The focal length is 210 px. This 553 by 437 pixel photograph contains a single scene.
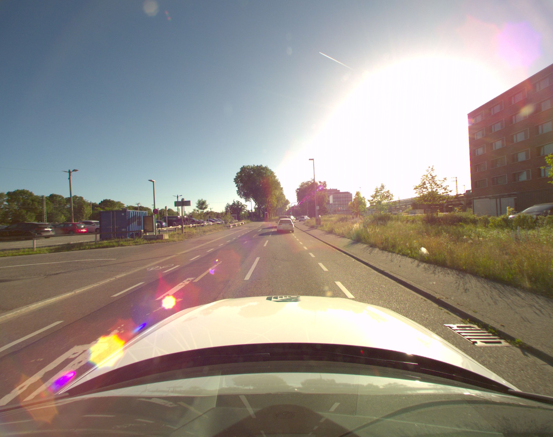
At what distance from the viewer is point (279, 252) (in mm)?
9355

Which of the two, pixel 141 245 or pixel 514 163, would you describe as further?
pixel 514 163

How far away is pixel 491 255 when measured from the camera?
5.17 metres

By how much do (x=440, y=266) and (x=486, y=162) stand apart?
4608 cm

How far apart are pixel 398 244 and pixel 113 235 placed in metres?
19.3

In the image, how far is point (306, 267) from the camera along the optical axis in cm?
648

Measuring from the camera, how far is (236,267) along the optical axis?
6634 millimetres

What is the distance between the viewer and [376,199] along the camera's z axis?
93.3ft

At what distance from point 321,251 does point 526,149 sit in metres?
42.3

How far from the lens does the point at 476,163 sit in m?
39.0

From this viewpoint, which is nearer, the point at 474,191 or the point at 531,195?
the point at 531,195

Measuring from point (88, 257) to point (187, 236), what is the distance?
933 centimetres

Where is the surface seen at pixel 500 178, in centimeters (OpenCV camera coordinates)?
(3741, -656, 3521)

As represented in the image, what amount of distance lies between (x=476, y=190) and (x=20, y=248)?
199 ft

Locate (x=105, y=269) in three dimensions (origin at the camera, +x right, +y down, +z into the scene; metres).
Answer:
(-6.47, 1.90, 7.68)

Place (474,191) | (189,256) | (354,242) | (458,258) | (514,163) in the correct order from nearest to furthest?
(458,258) → (189,256) → (354,242) → (514,163) → (474,191)

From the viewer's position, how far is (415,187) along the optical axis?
1938cm

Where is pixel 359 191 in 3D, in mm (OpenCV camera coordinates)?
(18194, -5915, 47450)

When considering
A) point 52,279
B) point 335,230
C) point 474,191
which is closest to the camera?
point 52,279

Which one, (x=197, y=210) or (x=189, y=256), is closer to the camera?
(x=189, y=256)

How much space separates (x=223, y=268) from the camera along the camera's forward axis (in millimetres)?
6688

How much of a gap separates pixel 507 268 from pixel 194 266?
8499 mm

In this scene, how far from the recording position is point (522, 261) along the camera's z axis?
174 inches
